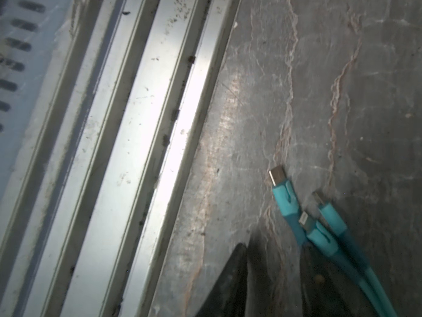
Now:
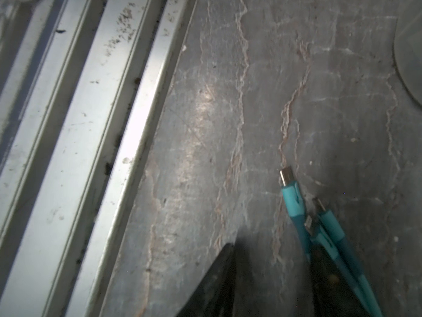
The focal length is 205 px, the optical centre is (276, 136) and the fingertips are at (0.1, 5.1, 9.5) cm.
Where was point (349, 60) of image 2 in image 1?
[405, 31]
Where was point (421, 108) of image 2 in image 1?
out of view
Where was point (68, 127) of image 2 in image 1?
[133, 101]
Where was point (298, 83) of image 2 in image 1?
[348, 57]
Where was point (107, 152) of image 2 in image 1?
[165, 125]
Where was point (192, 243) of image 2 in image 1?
[243, 211]
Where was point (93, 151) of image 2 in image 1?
[154, 123]
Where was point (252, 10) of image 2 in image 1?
out of view
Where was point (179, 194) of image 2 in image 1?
[231, 164]
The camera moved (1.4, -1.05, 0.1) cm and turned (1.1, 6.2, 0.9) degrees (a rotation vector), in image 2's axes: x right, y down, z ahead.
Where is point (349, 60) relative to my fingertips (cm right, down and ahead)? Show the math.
Match in image 1: (405, 31)
Lens distortion: small
Corrected for the turn = (405, 31) rotated by (-1.1, -6.2, -0.9) degrees = (373, 40)
Shift in x = 373 - 349 = 24 px
Pixels from centre = 373 - 276 = 97 px
Depth = (focal length · move right - pixels from centre · move ahead) / shift = (205 · 1.4 - 97 · 0.1) / 24 = (287 - 9.7) / 24 = 277.3 / 24 = 11.6 cm
Right of the camera ≈ 4.1 cm
Down from the camera ≈ -4.0 cm
From the fingertips = (right, down, depth) - fingertips = (4.1, -4.0, 11.6) - (0.1, 5.1, 9.5) = (4.0, -9.1, 2.1) cm
Is that point where the fingertips would close? no
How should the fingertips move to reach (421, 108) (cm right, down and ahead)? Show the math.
Match in image 1: out of view, so can't triangulate
Depth by eye ≈ 11.4 cm
Right of the camera ≈ 8.1 cm
Down from the camera ≈ -1.4 cm
From the fingertips = (right, down, depth) - fingertips = (8.1, -1.4, 11.4) - (0.1, 5.1, 9.5) = (8.0, -6.5, 1.9) cm
Is that point where the fingertips would close? no
